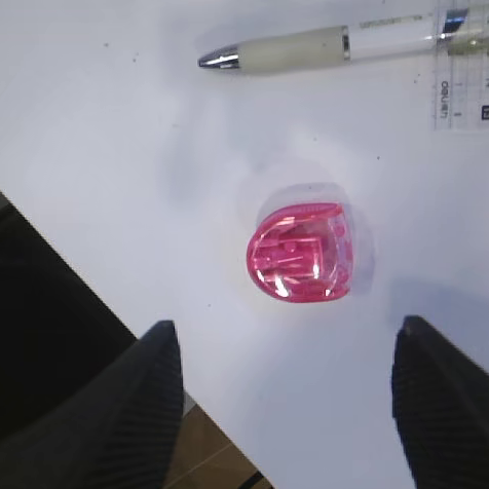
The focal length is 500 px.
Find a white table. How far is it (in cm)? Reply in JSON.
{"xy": [113, 134], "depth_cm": 20.6}
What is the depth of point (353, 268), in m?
0.207
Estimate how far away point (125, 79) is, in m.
0.200
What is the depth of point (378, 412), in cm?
22.2
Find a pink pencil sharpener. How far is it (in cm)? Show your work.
Location: (299, 253)
Endpoints: (247, 253), (351, 253)
Apparent size = 351 - 247 = 104 px
Physical size ≈ 4.0 cm
Distance from the camera = focal length * physical size / apparent size = 500 * 4.0 / 104 = 19.2 cm
